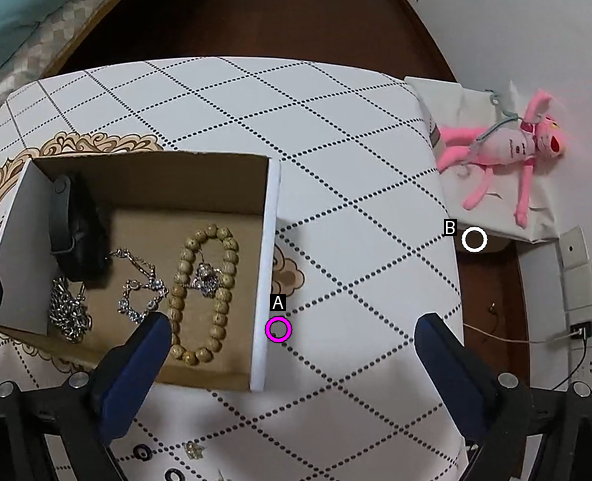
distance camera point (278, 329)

196 mm

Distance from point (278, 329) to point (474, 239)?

575 mm

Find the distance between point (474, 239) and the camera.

594 mm

